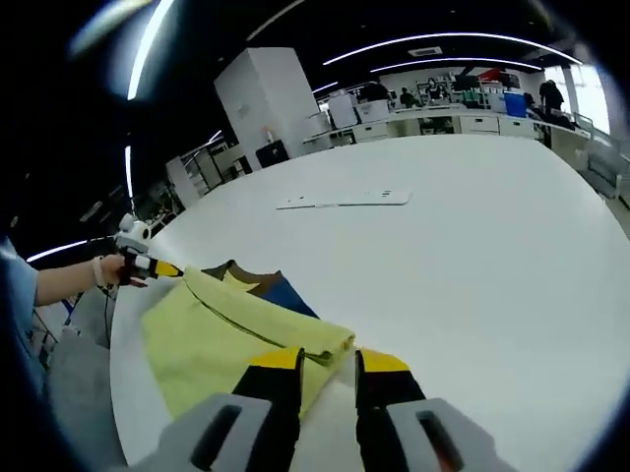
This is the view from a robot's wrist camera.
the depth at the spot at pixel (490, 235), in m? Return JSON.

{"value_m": 0.179}

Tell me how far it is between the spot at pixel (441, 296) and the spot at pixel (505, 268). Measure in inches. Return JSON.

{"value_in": 3.0}

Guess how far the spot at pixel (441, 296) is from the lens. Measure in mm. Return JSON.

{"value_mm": 153}

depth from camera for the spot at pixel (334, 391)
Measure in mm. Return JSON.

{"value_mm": 123}

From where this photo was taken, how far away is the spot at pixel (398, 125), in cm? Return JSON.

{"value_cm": 208.5}

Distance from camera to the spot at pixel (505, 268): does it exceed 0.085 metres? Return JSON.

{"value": true}

